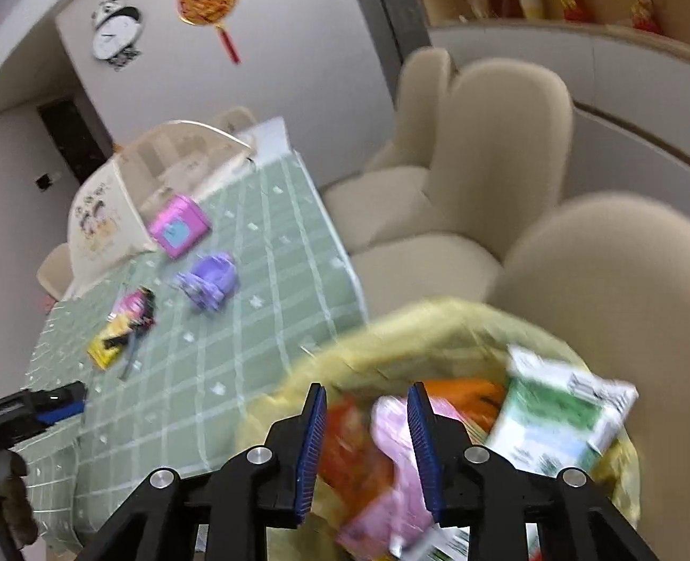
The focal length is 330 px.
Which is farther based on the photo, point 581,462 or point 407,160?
point 407,160

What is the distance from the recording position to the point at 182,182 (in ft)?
2.420

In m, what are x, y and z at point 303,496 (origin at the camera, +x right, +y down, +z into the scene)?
(-0.011, 0.052, 0.067)

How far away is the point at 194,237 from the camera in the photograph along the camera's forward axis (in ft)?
1.723

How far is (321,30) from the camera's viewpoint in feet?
5.229

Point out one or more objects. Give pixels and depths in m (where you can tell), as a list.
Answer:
- beige chair (658, 284)
- yellow trash bag (312, 374): 0.194 m
- pink wrapper (409, 484): 0.151 m

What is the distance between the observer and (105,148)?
295.9cm

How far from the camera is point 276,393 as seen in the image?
0.625 feet

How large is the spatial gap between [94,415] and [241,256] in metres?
0.312

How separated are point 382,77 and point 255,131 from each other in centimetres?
123.1

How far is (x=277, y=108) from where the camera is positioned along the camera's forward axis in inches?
74.11

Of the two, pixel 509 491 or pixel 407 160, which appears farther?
pixel 407 160

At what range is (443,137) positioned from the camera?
70.8cm

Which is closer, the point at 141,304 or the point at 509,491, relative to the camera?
the point at 509,491

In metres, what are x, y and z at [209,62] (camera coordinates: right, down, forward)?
(-0.849, -1.361, 1.581)

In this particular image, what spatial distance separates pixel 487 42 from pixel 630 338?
39.11 inches

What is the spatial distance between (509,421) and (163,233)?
0.540 metres

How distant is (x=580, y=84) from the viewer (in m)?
0.492
